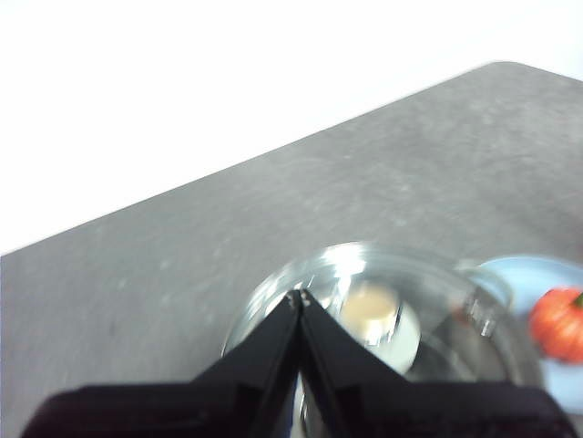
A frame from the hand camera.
Looking through the camera, pixel (353, 184) is about 29.0 inches away.
Pixel (535, 370) is at a depth of 11.6 inches.
The depth of pixel (444, 188) is 27.4 inches.
The camera's distance to pixel (135, 186) is greater than its distance to pixel (7, 188) by 4.0 inches.
